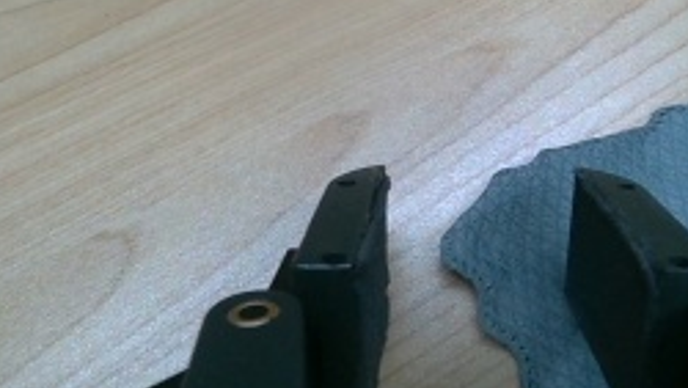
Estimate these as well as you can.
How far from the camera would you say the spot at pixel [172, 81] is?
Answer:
Roughly 13.4 cm
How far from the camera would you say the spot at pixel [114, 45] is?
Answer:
Roughly 13.9 cm
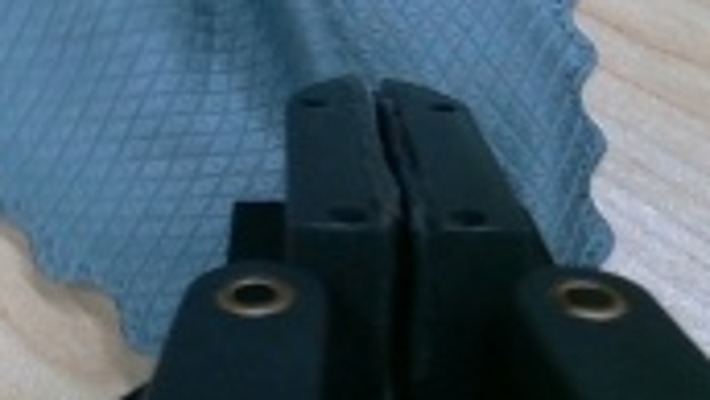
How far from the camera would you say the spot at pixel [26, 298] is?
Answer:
Roughly 10.7 cm
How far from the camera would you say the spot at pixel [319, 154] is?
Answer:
Roughly 8.6 cm
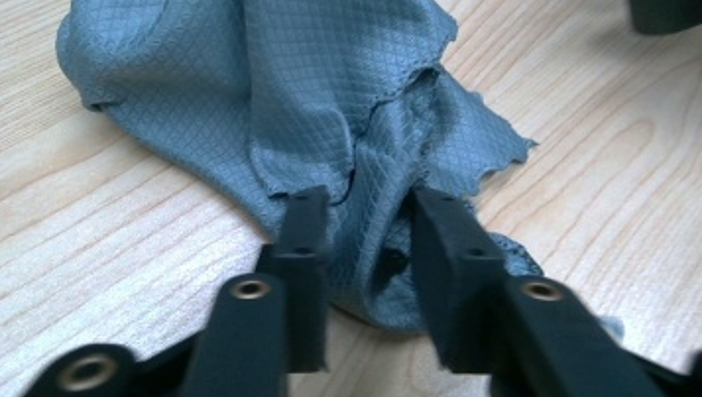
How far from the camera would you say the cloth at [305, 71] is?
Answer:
Roughly 9.9 cm
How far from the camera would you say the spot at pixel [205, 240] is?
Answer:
Roughly 11.3 cm
